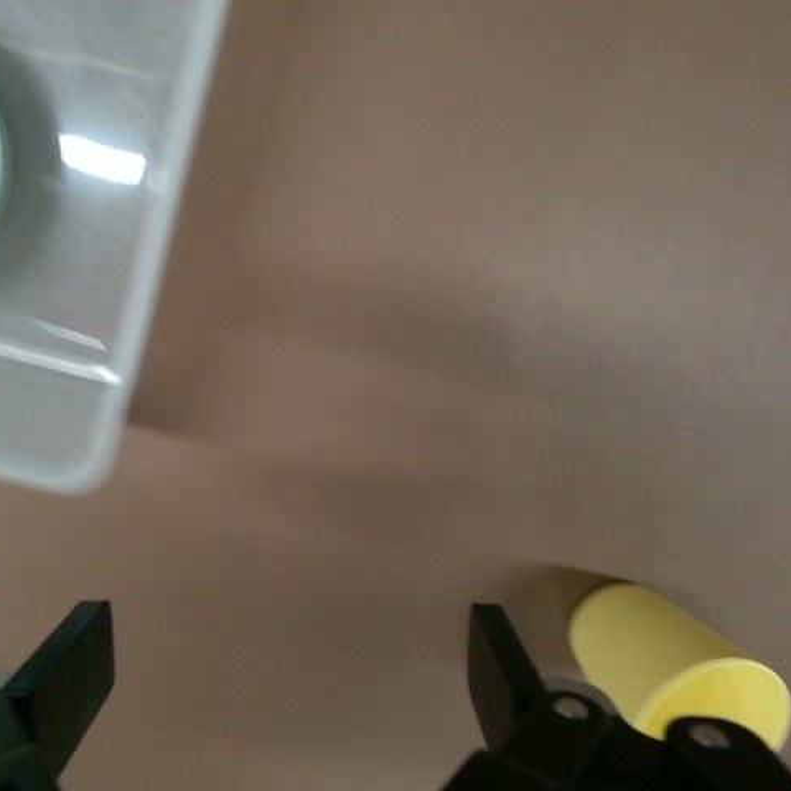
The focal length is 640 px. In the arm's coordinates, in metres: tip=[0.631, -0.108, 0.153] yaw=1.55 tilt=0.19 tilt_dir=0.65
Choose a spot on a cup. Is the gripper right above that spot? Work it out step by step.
Cup: at (663, 666)
Spot straight below the gripper: (270, 455)
Offset right in the picture ≈ 0.176 m
Offset up in the picture ≈ -0.094 m
Picture right, in the arm's axes = (cos(yaw), sin(yaw)) = (cos(1.55), sin(1.55)) = (0.021, 1.000)
Picture up, in the arm's axes = (-sin(yaw), cos(yaw)) = (-1.000, 0.021)
Move = offset right * picture right + offset up * picture up = 0.176 * (0.021, 1.000) + (-0.094) * (-1.000, 0.021) = (0.098, 0.174) m
Target = tip + move = (0.631, -0.108) + (0.098, 0.174) = (0.729, 0.066) m
Distance to move = sqrt(0.098^2 + 0.174^2) = 0.200 m
Lined up (within 0.02 m)? 0.200 >= 0.02, so no
